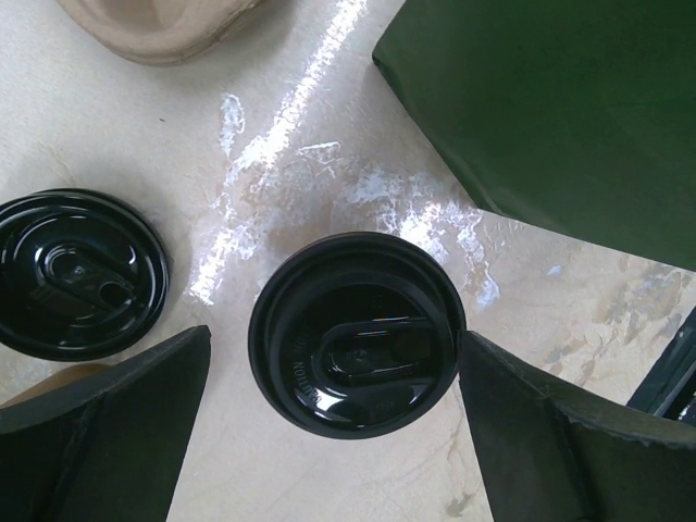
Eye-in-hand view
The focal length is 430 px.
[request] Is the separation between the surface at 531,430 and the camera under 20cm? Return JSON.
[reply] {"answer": true}
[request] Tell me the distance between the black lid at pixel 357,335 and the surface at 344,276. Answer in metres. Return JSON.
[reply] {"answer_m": 0.022}
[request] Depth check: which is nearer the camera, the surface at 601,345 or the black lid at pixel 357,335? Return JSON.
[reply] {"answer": "black lid at pixel 357,335"}
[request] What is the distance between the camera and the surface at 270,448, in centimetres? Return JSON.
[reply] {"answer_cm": 28.1}
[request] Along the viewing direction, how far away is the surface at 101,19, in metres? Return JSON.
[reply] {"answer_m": 0.167}
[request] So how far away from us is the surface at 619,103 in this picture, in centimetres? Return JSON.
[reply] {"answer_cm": 9.4}
